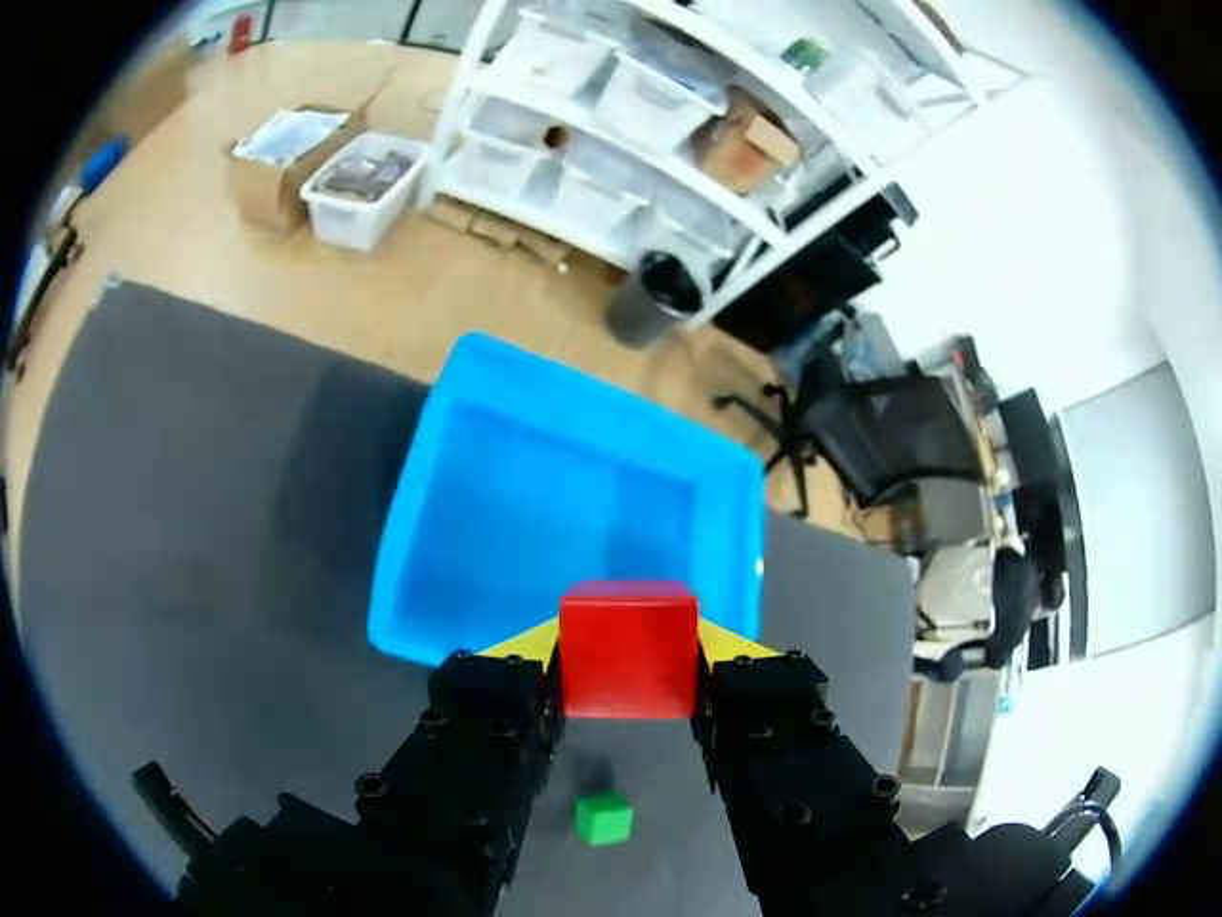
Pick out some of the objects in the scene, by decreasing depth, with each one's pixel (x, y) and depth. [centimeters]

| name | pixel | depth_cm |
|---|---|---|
| black trash bin | [659, 293] | 124.8 |
| brown cardboard box | [548, 249] | 120.3 |
| brown cardboard box | [505, 234] | 113.9 |
| white plastic bin | [678, 222] | 113.7 |
| brown cardboard box | [455, 214] | 107.0 |
| black office chair | [879, 438] | 102.9 |
| white plastic bin | [600, 186] | 97.7 |
| white plastic bin | [503, 146] | 81.9 |
| brown cardboard box | [741, 149] | 80.1 |
| white plastic bin | [338, 222] | 79.7 |
| blue tray | [526, 478] | 26.7 |

